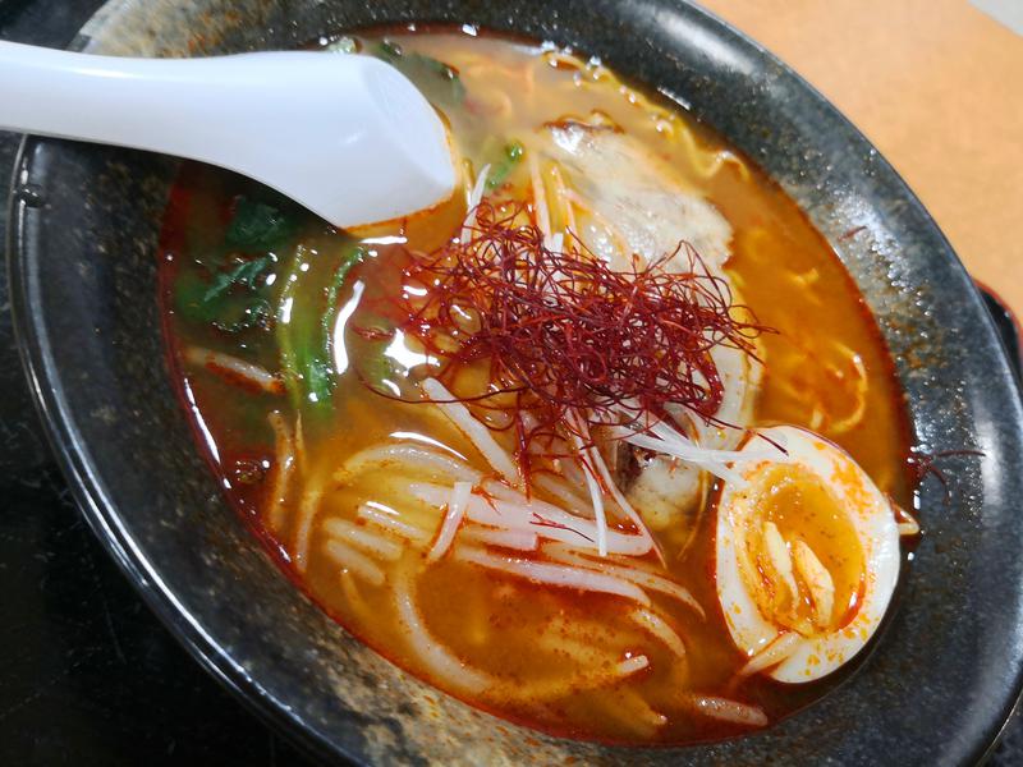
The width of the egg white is 38mm.
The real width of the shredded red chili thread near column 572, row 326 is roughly 47mm.
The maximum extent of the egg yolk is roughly 36mm.
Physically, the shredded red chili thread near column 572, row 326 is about 75mm in length.
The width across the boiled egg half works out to 37mm.
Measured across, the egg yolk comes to 24mm.
